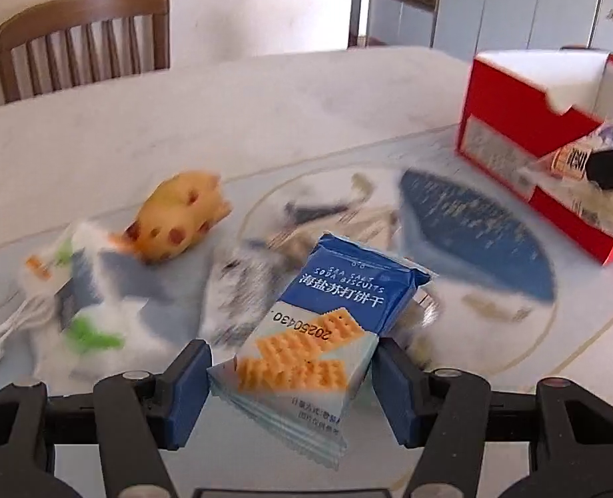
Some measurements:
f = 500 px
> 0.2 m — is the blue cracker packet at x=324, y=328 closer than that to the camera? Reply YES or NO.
YES
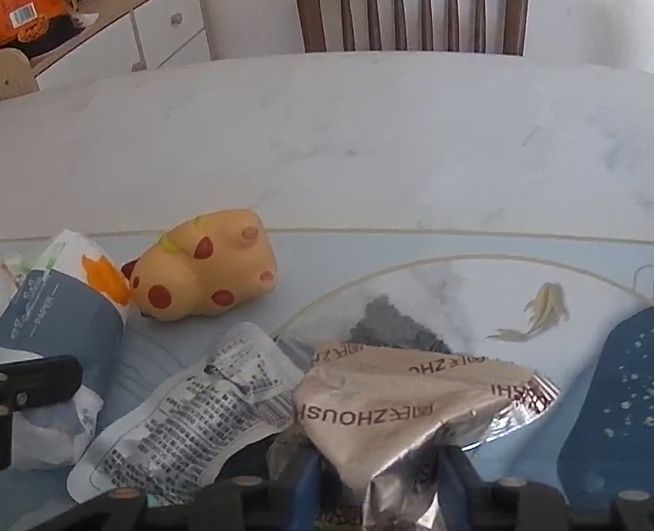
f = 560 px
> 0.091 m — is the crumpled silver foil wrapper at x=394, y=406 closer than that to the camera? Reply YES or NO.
NO
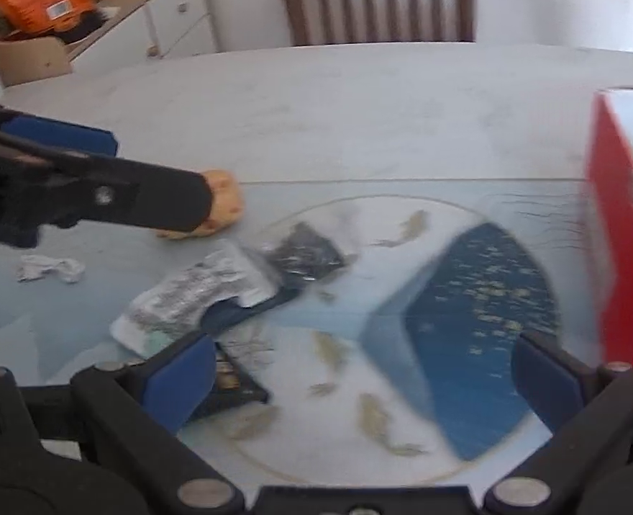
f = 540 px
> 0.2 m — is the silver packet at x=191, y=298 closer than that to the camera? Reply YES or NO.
NO
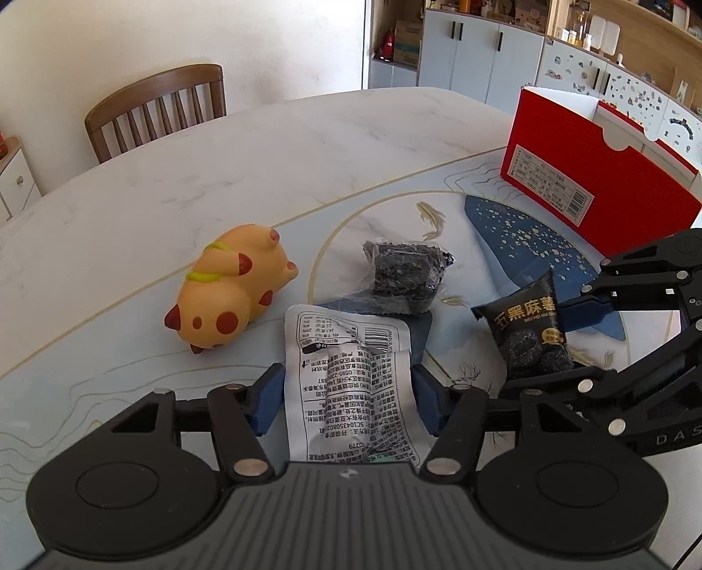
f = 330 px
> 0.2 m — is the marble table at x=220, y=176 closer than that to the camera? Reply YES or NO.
NO
